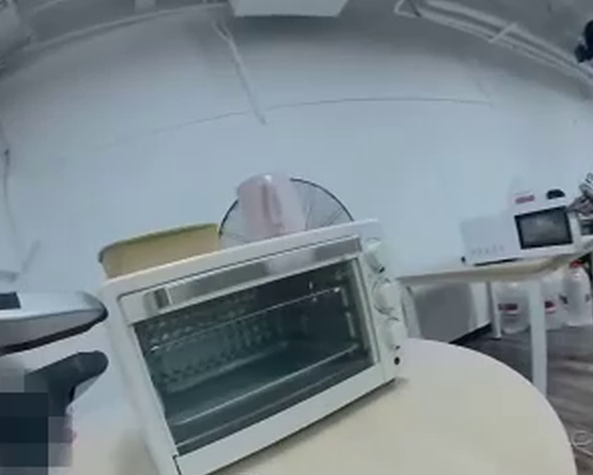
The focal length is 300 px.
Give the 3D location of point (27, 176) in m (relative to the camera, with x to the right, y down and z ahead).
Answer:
(-1.637, -0.499, 1.504)

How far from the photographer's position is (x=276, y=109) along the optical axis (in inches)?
86.54

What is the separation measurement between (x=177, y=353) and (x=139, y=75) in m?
2.133

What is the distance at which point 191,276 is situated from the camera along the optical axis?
0.322 meters

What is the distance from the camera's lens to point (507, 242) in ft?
4.694

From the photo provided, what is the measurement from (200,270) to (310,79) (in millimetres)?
2400

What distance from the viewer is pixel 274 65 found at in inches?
90.04

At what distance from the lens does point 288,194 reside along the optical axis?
427 millimetres

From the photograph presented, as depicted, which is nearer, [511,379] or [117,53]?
[511,379]

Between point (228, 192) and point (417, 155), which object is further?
point (417, 155)

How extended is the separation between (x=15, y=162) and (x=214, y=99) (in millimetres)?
1379

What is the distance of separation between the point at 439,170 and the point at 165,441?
2829 millimetres

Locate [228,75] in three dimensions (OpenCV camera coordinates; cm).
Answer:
(-44.3, -117.8, 213.6)

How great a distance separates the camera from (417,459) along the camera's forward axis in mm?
262

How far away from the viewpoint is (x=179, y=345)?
19.77 inches

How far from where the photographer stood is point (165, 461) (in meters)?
0.246

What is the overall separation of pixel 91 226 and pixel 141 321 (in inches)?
66.08

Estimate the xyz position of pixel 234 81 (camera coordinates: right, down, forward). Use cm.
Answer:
(-40.3, -112.7, 214.1)

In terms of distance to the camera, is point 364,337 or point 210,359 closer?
point 364,337

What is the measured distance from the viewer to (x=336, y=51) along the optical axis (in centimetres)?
252.3

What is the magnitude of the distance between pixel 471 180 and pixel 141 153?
268.2 cm

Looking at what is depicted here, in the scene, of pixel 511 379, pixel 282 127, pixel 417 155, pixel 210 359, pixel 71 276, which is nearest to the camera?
pixel 511 379

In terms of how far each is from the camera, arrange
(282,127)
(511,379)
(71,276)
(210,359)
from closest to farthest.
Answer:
(511,379), (210,359), (71,276), (282,127)
